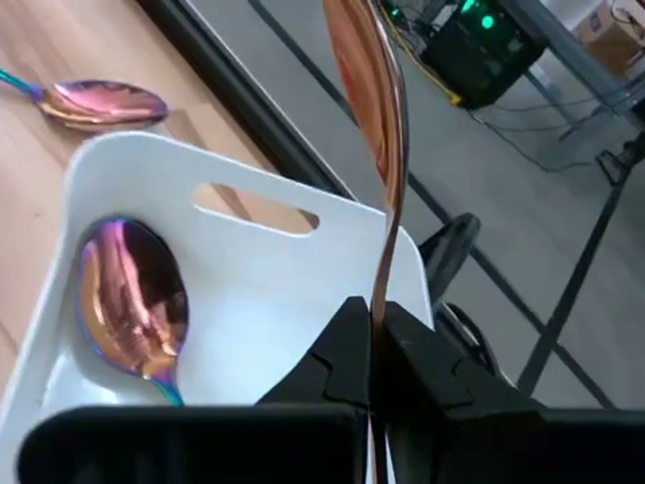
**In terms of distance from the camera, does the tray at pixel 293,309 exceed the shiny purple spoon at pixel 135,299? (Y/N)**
Y

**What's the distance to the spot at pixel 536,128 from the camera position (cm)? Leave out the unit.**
285.1

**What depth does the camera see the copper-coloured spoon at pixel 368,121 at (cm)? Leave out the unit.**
10.0

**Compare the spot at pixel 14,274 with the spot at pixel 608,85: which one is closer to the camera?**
spot at pixel 14,274

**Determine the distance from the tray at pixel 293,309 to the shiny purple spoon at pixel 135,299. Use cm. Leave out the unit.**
9.1

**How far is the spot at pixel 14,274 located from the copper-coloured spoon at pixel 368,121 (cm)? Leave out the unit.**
17.4

